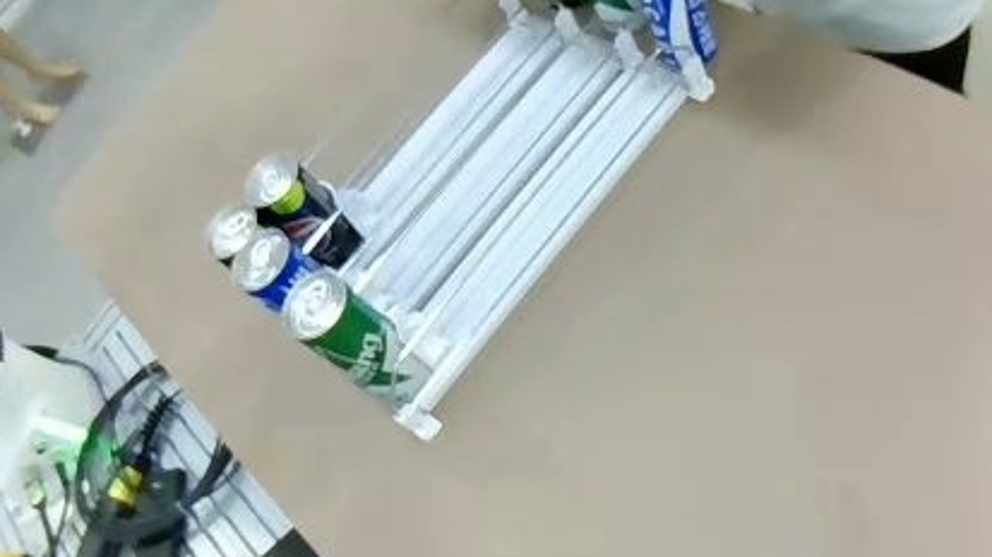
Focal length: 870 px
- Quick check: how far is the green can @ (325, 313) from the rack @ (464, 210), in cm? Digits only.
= 21.4
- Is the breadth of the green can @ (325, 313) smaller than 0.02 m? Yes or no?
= No.
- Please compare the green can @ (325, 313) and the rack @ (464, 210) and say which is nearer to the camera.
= green can
